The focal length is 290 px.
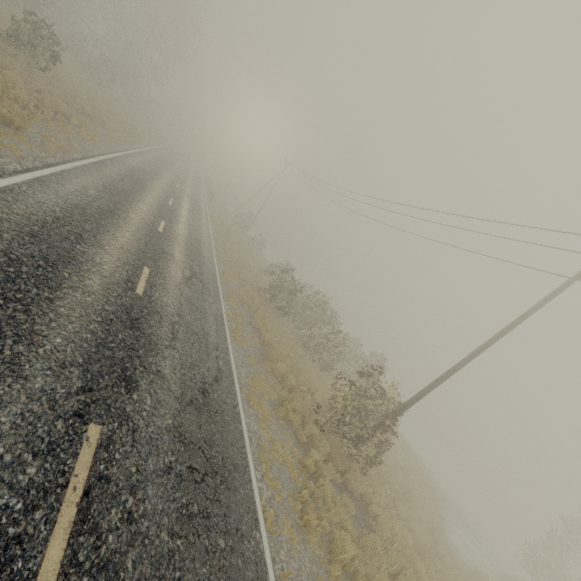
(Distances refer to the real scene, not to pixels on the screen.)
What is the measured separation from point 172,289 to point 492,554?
32.1 m

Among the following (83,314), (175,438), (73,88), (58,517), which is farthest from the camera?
(73,88)

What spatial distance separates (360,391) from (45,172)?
498 inches

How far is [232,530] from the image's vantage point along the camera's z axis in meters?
4.92

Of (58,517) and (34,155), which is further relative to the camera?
(34,155)

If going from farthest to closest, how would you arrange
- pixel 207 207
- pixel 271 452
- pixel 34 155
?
pixel 207 207 > pixel 34 155 > pixel 271 452

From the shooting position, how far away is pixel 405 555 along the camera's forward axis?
941 centimetres

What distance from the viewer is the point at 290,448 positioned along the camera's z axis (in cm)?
876

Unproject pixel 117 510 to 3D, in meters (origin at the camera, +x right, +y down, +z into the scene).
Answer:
(-2.19, 2.79, 3.69)

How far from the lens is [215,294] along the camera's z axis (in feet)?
42.3

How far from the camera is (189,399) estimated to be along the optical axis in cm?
634

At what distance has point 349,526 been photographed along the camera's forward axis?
803 cm

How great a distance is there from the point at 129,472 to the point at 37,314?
2969 millimetres

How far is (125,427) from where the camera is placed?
4.61 m

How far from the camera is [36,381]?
4.02 metres

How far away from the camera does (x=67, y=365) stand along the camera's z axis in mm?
4566

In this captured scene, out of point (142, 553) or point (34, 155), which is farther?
point (34, 155)

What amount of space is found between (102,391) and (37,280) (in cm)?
248

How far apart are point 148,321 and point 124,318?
0.69m

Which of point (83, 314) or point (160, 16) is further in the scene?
point (160, 16)

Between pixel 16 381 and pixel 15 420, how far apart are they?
22.4 inches

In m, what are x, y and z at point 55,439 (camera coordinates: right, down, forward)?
(-2.98, 1.90, 3.69)

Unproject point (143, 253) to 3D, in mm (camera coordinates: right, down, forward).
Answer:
(-4893, -1227, 9695)
